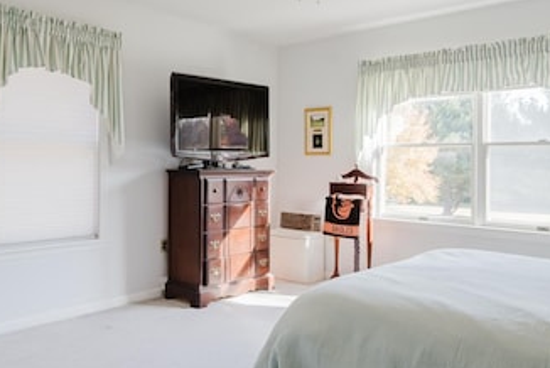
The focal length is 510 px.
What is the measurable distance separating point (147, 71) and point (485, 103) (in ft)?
9.58

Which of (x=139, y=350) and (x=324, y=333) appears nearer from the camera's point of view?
(x=324, y=333)

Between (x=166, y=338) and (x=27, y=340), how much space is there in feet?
3.01

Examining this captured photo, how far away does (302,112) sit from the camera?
549cm

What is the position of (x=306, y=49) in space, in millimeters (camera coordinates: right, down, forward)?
(337, -1459, 5448)

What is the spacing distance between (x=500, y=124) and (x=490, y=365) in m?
3.15

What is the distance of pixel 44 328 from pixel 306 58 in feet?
11.8

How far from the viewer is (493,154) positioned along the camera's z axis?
4256 mm

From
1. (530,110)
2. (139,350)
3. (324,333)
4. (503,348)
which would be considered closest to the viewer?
(503,348)

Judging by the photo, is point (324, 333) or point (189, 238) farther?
point (189, 238)

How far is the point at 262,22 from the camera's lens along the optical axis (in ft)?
15.7

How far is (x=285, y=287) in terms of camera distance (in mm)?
4918

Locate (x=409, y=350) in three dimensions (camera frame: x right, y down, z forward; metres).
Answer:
(0.44, 0.55, 1.69)

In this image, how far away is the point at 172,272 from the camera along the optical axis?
4.54m

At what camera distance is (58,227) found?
3.92 m

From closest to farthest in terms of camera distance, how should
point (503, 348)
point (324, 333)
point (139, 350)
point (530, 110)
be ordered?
point (503, 348)
point (324, 333)
point (139, 350)
point (530, 110)

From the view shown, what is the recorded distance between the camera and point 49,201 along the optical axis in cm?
386

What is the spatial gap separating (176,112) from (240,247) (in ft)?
4.34

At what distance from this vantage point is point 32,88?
3.72 metres

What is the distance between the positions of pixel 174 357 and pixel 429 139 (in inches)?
115

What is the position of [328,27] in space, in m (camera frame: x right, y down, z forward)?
(0.53, -1.55, 4.98)

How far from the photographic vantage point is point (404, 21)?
466 cm

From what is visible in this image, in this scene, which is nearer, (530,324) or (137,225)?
(530,324)
